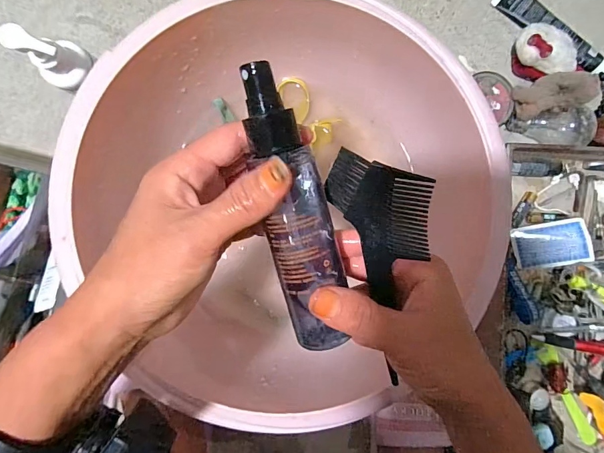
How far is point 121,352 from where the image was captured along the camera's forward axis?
19.6cm

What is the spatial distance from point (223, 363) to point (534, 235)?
0.389 metres

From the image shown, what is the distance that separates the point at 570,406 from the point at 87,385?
54.1 cm

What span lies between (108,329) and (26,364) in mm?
35

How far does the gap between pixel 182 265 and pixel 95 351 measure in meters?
0.056

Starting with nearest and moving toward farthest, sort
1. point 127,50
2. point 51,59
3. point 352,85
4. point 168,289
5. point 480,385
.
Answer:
point 168,289 < point 480,385 < point 127,50 < point 51,59 < point 352,85

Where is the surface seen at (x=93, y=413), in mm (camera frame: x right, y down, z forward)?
(-102, 93, 210)

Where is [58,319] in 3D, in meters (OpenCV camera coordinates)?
(-0.107, 0.041, 0.185)

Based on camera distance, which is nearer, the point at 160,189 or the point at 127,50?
the point at 160,189

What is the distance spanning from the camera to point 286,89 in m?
0.436

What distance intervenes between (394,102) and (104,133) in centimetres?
28.2

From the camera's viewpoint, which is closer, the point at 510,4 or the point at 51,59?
the point at 51,59

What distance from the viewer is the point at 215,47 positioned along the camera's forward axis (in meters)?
0.363

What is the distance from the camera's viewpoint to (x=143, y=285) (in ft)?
0.581

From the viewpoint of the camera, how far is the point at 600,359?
0.467 m

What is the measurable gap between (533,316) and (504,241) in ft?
0.586

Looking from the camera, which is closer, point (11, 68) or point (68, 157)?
point (68, 157)

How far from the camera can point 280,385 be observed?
0.368 metres

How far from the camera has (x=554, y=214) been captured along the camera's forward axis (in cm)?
44.9

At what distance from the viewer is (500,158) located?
0.312 meters

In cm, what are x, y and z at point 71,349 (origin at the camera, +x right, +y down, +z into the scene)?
(-9.9, 5.2, 18.2)

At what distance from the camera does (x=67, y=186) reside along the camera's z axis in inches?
12.39

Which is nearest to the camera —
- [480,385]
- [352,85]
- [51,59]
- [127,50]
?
[480,385]
